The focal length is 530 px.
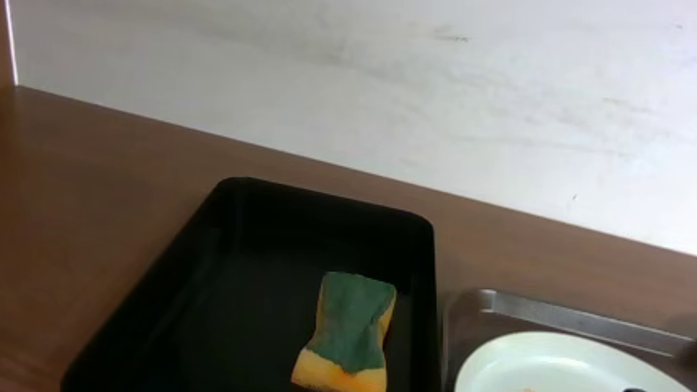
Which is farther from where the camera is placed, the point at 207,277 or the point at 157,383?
the point at 207,277

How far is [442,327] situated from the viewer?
37.4cm

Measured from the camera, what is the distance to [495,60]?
0.559 meters

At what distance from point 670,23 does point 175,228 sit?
49.9 cm

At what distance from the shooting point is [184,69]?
0.638 m

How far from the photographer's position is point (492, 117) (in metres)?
0.582

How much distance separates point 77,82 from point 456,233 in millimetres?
502

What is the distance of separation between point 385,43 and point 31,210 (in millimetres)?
373

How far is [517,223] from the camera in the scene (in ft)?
1.922

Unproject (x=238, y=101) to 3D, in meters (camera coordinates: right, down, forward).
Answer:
(-0.130, -0.111, 0.639)

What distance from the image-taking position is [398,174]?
0.630 metres

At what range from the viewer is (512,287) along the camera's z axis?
46.4 cm

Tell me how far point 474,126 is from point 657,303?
257 millimetres

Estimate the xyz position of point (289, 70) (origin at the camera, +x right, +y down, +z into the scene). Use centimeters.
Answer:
(-6.7, -14.1, 61.1)

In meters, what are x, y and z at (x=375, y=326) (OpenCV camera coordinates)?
(0.017, 0.084, 0.336)

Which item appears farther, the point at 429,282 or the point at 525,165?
the point at 525,165

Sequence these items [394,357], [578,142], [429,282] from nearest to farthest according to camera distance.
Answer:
[394,357] → [429,282] → [578,142]

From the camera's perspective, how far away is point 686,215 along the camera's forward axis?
57.5 centimetres

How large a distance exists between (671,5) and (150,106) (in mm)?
578

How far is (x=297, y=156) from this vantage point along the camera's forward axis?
2.086 ft

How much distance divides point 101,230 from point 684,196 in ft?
1.914

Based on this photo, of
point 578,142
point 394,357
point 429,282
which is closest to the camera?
point 394,357

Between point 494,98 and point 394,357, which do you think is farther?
point 494,98
